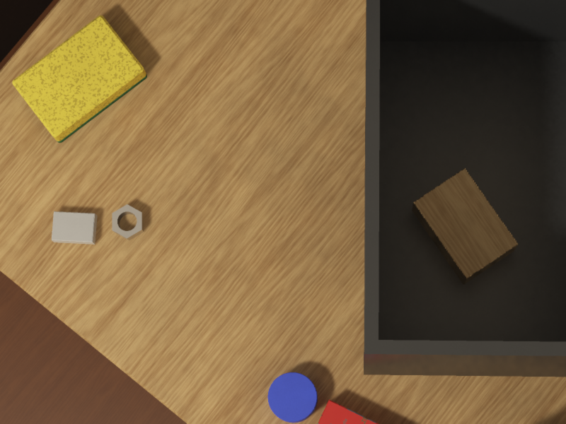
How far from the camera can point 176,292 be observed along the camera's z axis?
1.42m

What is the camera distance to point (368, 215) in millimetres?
1203

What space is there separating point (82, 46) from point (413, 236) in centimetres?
32.8

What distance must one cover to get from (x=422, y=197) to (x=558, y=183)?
0.13 m

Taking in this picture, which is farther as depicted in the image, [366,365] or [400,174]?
[400,174]

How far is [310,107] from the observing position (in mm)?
1444

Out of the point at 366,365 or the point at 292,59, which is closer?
the point at 366,365

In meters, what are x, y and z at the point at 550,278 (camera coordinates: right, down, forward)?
(0.227, 0.056, 1.407)

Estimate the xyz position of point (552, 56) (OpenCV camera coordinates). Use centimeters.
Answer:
(23.3, -13.5, 143.8)

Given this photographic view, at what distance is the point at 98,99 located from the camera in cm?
142.5

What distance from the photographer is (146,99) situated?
1.45 meters

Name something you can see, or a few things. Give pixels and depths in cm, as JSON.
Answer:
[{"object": "block", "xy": [464, 226], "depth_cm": 137.5}, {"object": "sponge", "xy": [80, 78], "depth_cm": 142.8}]

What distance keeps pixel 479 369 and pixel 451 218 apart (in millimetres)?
132

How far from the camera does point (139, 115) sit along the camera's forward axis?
1.45 meters

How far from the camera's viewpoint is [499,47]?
1442mm

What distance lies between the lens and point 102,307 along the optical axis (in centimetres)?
142.3

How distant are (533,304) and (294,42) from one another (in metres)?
0.31
